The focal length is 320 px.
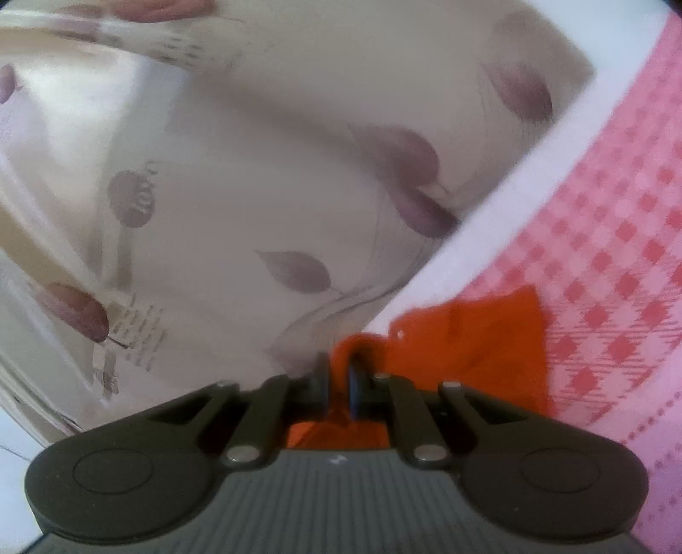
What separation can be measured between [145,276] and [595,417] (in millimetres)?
449

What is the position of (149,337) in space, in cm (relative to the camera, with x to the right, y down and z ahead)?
(-28.2, 5.8, 39.5)

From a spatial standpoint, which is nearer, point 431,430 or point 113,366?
point 431,430

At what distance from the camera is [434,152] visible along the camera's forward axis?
0.216 metres

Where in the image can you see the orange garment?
(469, 341)

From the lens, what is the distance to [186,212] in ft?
0.969

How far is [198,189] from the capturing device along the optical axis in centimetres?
28.1

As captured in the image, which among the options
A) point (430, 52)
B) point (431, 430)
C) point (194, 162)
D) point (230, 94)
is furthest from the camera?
point (194, 162)

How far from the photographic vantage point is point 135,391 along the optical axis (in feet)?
1.608

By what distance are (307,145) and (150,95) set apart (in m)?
0.174

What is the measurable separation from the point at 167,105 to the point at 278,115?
116 millimetres

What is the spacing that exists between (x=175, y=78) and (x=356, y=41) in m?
0.174

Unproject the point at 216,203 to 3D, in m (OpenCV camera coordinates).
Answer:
(-0.127, -0.094, 0.289)

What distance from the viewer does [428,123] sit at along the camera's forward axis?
7.92 inches

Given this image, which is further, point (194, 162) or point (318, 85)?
point (194, 162)

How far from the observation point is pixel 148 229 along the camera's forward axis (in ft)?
1.012

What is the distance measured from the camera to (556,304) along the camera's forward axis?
0.167 metres

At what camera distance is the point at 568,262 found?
17.3cm

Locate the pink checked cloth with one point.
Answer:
(618, 256)
